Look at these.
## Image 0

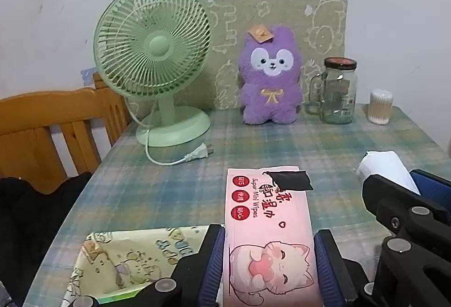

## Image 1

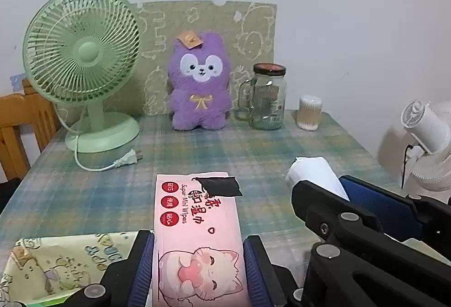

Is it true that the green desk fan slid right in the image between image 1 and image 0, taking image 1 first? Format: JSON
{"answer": "yes"}
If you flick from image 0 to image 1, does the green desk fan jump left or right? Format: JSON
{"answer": "left"}
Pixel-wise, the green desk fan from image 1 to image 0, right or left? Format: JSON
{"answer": "right"}
